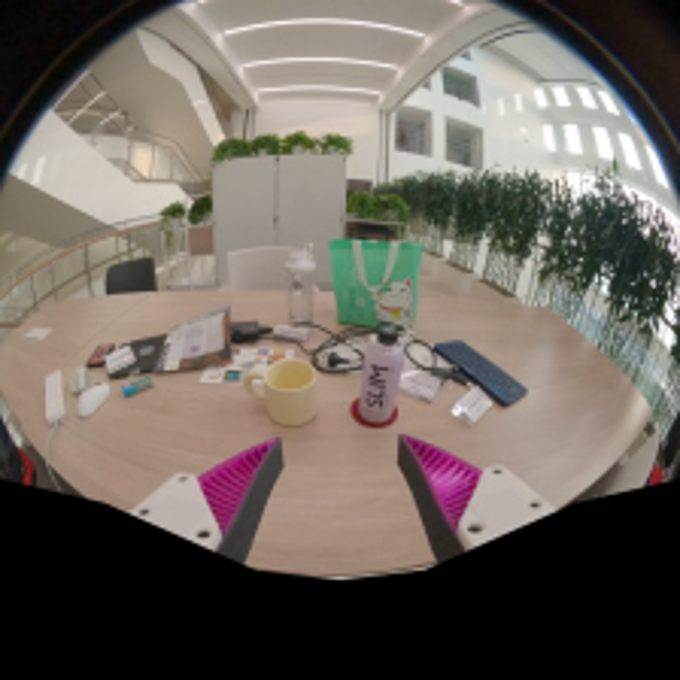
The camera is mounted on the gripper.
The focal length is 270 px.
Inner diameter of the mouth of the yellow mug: 9 centimeters
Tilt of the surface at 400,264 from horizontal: 87°
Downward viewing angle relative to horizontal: 29°
